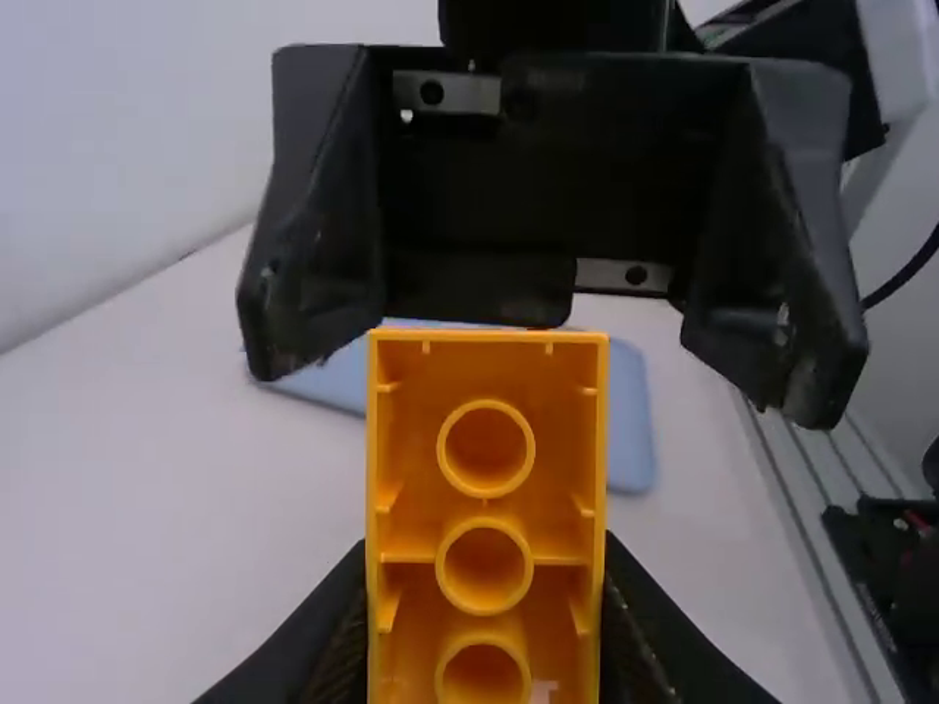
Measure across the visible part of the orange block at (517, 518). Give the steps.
Physical size ~ 3.4 cm
Edge pixels: (367, 515), (603, 520)
Size in pixels = sqrt((603 - 367)**2 + (520 - 515)**2) = 236 px
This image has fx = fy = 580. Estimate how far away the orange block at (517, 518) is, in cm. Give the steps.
Depth = focal length * physical size / size in pixels = 580 * 3.4 / 236 = 8.4 cm
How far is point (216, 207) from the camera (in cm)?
74.0
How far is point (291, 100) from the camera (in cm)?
10.8
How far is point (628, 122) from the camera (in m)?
0.132
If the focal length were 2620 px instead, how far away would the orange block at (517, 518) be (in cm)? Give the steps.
Depth = focal length * physical size / size in pixels = 2620 * 3.4 / 236 = 37.7 cm
